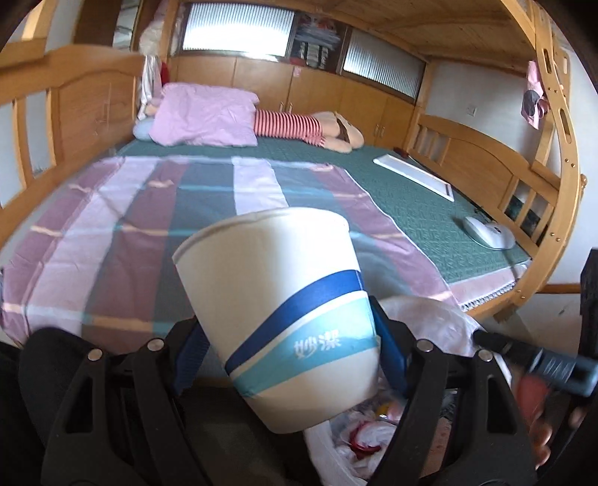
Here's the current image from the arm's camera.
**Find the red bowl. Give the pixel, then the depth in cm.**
Not in frame.

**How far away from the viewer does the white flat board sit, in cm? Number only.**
123.0

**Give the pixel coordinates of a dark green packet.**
Not in view.

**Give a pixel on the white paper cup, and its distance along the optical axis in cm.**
column 284, row 310, 7.8 cm

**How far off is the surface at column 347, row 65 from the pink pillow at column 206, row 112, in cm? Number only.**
113.1

